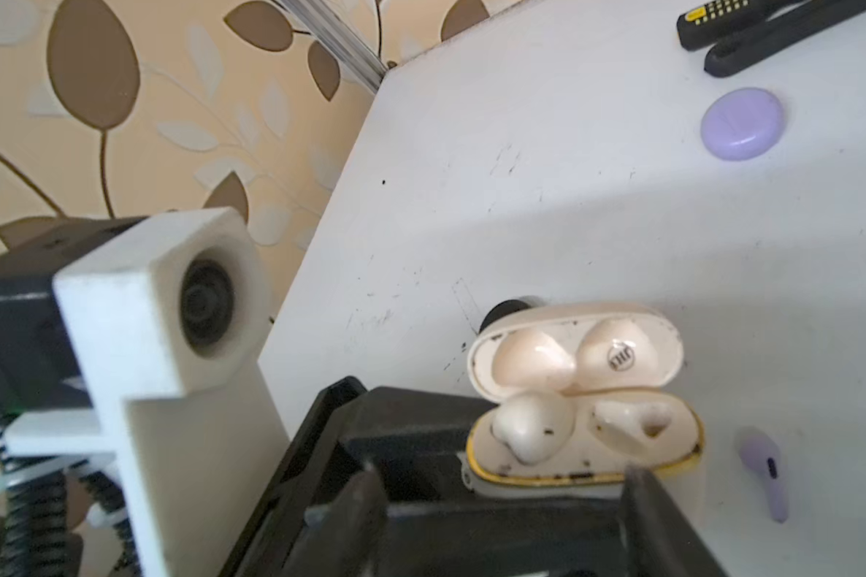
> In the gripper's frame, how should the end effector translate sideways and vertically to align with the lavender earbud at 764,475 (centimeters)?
right 12.2, down 11.3
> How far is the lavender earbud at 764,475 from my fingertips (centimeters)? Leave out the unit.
18.9
